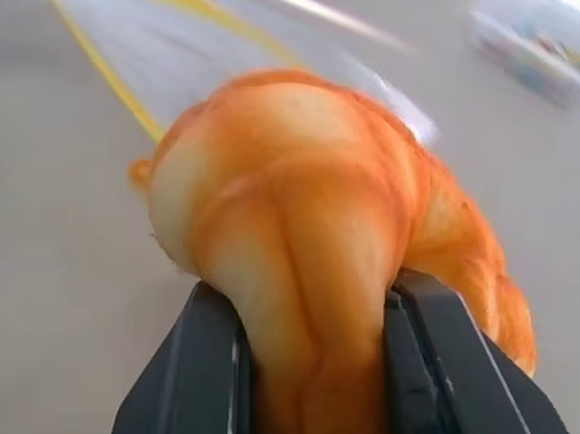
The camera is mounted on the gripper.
Not the pixel distance, the real one: how far is pixel (x=231, y=96) from pixel (x=249, y=284)? Report lengths in centimetres. -> 2.7 cm
does pixel (x=388, y=254) exceed 5 cm in distance from the camera -> yes
Camera-to-pixel (x=370, y=294) range? Report lengths in centimetres. -> 6.8 cm
Let me know the depth of pixel (x=269, y=204). Report lengths in centimetres. -> 6.8 cm
How far away from the viewer does pixel (x=249, y=284) sit? Report lengths in centimetres. -> 6.7 cm
Compute the depth of pixel (x=231, y=96) in camera coordinates. Report lengths in centimetres. -> 8.0 cm
At what distance from the camera does pixel (x=183, y=323) appear? Report lengths in centimetres. -> 6.9 cm
